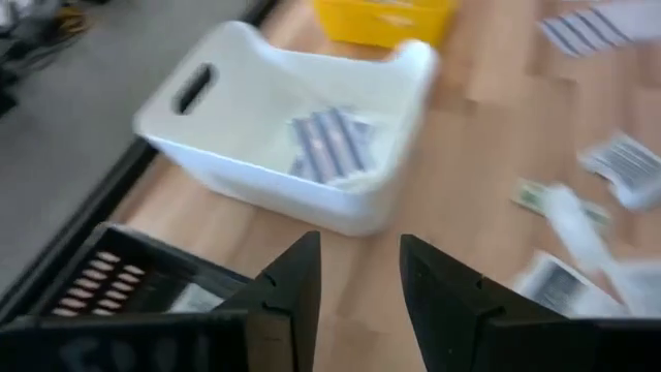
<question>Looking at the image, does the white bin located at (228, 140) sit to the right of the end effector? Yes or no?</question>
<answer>no</answer>
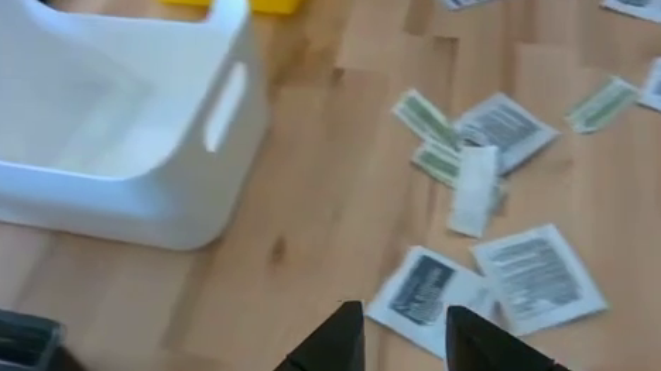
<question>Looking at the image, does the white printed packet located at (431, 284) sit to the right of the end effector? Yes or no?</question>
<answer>yes</answer>
